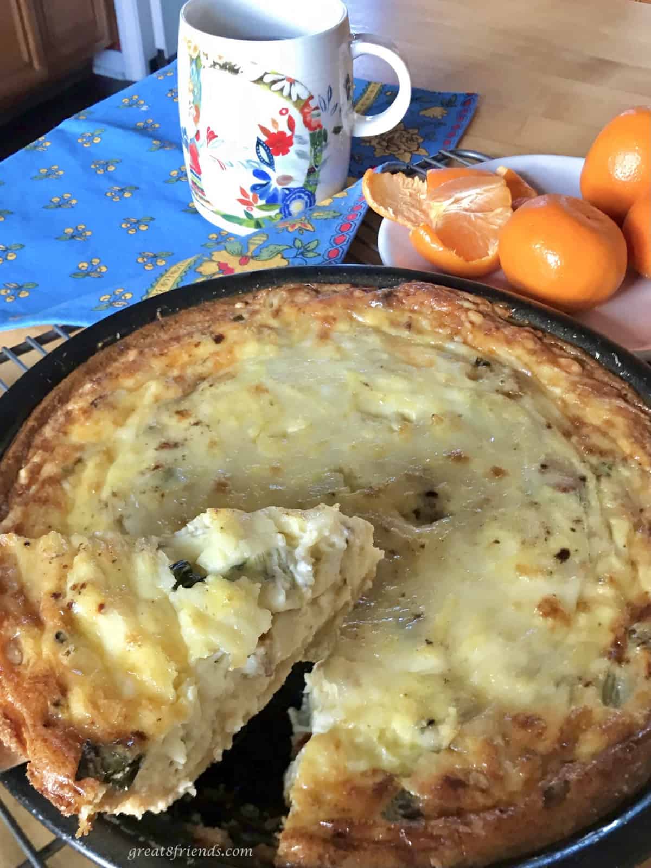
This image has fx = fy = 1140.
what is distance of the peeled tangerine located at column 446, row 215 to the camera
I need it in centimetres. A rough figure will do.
roughly 58 centimetres

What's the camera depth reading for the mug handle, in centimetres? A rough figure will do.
roughly 64 centimetres

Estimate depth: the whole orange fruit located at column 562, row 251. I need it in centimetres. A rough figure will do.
roughly 53 centimetres

